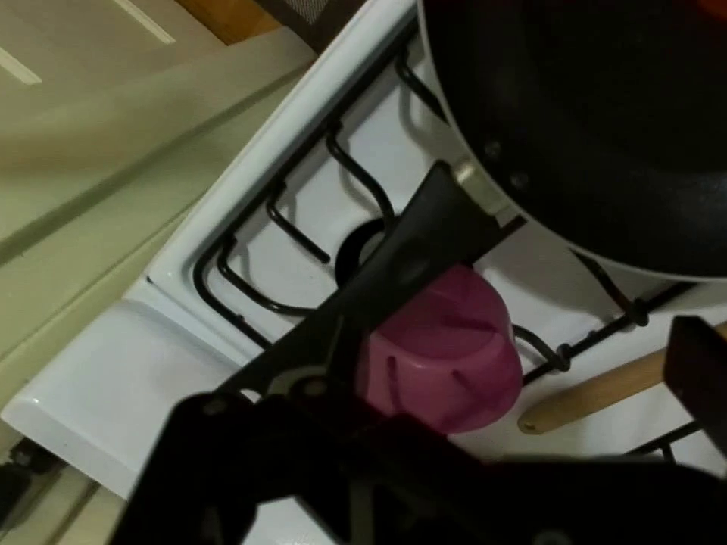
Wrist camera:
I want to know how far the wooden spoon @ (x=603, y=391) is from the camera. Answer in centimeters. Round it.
37
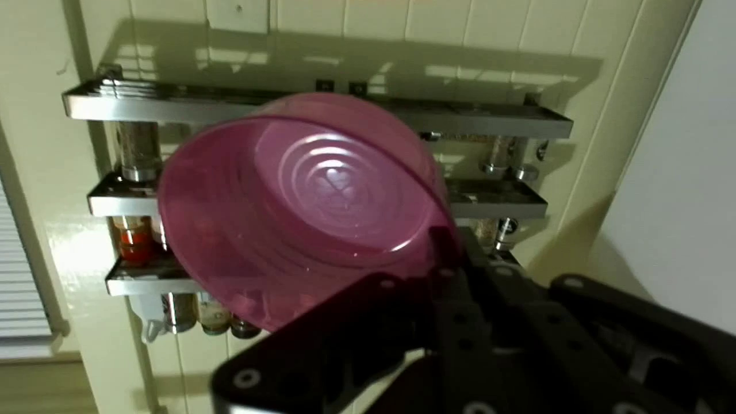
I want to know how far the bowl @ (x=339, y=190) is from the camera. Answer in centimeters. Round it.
20
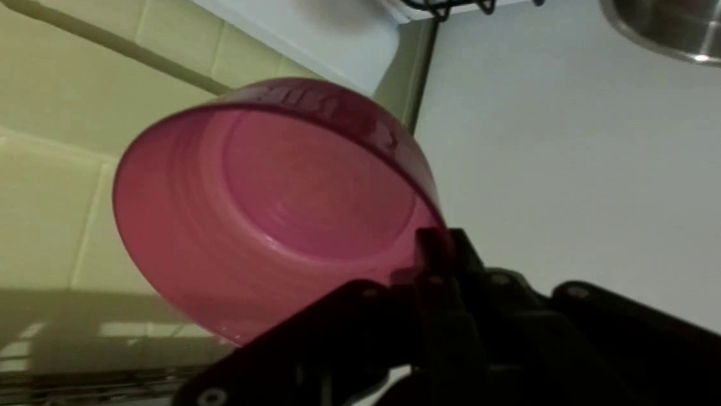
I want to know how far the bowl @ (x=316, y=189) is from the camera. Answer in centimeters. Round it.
20
